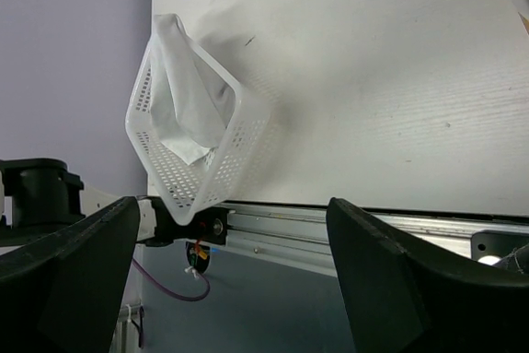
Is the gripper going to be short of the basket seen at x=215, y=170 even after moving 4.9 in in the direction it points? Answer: Yes
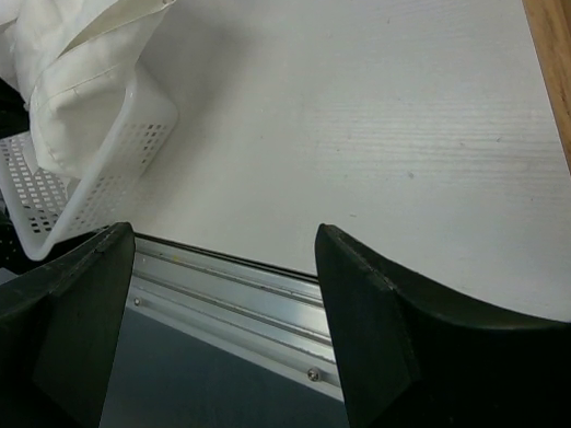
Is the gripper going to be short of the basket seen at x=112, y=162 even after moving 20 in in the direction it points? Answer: No
